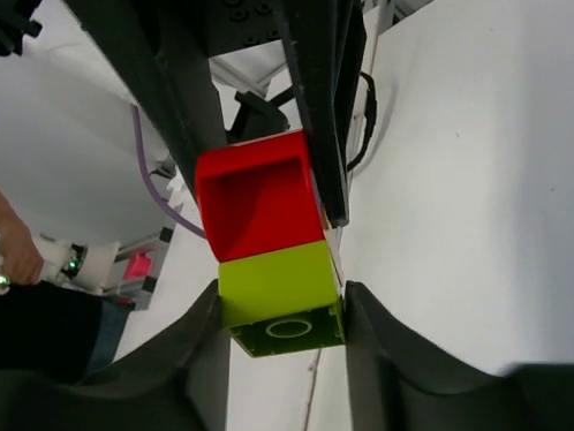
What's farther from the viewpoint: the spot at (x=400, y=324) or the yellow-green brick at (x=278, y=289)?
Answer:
The yellow-green brick at (x=278, y=289)
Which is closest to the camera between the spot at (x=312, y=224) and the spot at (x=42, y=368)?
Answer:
The spot at (x=312, y=224)
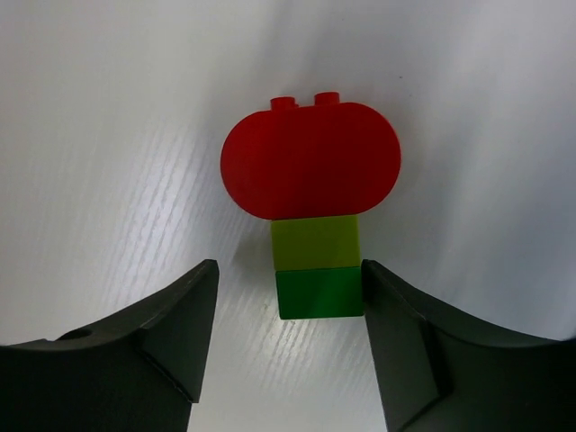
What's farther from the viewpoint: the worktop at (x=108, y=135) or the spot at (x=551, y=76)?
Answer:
The worktop at (x=108, y=135)
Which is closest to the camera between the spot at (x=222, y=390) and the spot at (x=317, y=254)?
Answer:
The spot at (x=317, y=254)
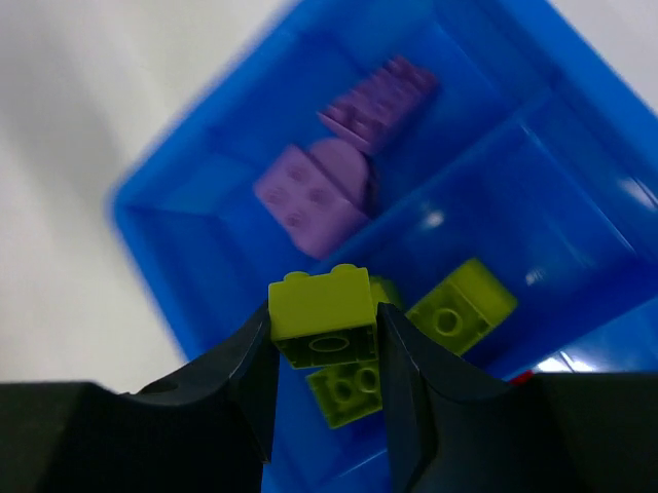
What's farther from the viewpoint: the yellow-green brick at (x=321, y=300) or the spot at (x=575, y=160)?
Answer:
The spot at (x=575, y=160)
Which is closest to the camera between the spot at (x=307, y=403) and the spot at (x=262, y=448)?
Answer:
The spot at (x=262, y=448)
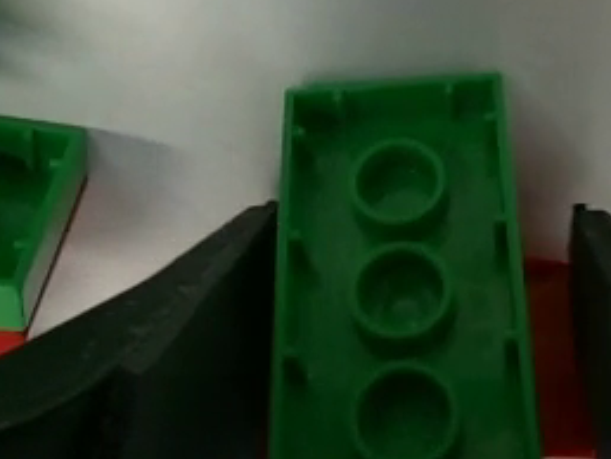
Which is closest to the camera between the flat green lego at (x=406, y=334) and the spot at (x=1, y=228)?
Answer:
The flat green lego at (x=406, y=334)
